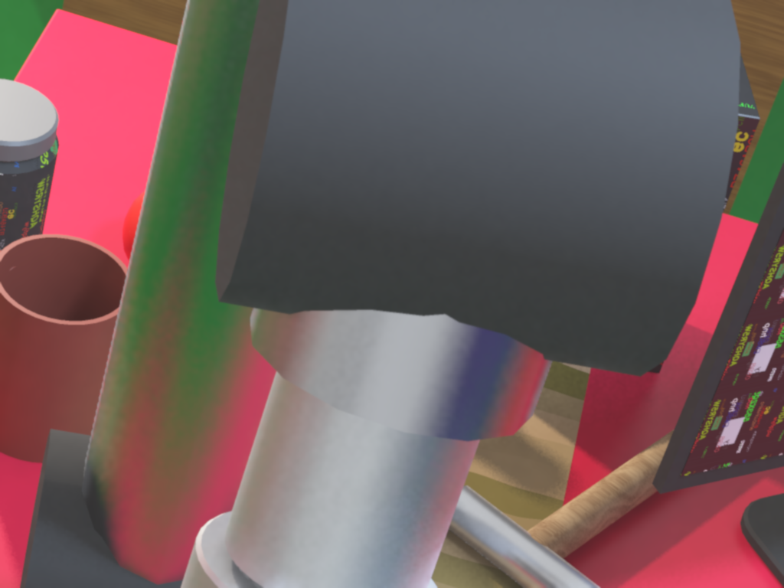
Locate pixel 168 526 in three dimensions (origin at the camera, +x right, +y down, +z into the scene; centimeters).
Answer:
(-10.1, 10.5, 112.7)

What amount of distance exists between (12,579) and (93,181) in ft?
1.219

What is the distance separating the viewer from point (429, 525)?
0.697 m

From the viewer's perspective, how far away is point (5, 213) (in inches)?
57.45

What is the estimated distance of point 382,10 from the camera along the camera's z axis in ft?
2.054

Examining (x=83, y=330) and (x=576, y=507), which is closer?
(x=83, y=330)

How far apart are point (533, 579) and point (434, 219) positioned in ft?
2.655

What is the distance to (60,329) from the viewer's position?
4.452 ft

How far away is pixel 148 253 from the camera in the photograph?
3.416 ft

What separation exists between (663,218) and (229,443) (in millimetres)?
490

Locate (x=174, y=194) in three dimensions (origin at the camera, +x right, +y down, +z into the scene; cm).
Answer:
(-8.8, -4.0, 100.9)

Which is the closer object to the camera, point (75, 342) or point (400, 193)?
point (400, 193)

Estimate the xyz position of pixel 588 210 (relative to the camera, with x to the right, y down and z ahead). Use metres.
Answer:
(0.050, -0.021, 0.630)

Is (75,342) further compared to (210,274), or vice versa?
(75,342)

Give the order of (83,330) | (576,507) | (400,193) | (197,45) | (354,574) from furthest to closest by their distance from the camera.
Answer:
(576,507) → (83,330) → (197,45) → (354,574) → (400,193)

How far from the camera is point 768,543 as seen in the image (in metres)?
1.497

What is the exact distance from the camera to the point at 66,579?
45.20 inches

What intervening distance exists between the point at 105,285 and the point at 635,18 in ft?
2.672

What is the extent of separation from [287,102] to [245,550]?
149 mm

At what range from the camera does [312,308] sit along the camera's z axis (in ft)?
2.169

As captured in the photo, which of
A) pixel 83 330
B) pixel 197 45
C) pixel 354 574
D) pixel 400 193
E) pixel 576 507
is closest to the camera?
pixel 400 193

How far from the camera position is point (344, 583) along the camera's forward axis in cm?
69.3

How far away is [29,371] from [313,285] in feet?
2.482
